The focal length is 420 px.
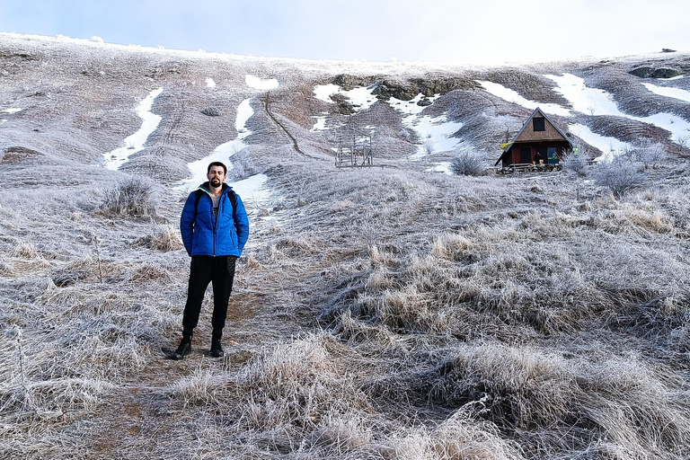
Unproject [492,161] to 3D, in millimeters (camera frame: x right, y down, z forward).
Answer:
(10671, -4962, 30000)

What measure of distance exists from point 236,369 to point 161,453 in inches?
43.6

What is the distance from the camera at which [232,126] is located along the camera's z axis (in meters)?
40.3

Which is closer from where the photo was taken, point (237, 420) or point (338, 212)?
point (237, 420)

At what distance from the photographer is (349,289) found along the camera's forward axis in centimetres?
525

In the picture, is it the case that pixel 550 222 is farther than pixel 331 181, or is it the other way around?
pixel 331 181

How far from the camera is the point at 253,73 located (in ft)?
196

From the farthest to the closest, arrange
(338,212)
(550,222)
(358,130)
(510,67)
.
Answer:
(510,67)
(358,130)
(338,212)
(550,222)

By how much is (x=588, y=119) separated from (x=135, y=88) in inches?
1891

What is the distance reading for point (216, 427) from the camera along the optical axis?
2.70m

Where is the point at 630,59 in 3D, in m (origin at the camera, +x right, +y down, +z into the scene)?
(44.45, -26.53, 64.75)

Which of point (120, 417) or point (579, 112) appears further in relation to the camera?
point (579, 112)

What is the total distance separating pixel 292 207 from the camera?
46.2ft

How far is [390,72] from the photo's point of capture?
6450 cm

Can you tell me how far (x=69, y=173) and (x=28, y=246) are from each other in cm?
1330

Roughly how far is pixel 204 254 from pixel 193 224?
34 centimetres

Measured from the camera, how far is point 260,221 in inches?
499

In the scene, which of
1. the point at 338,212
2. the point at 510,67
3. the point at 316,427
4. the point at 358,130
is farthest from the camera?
the point at 510,67

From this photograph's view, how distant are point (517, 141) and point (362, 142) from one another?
1608 cm

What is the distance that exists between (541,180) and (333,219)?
11.1 meters

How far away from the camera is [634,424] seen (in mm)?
2600

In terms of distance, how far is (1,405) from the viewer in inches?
111

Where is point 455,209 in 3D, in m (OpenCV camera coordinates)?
(2.80, -0.51, 10.56)
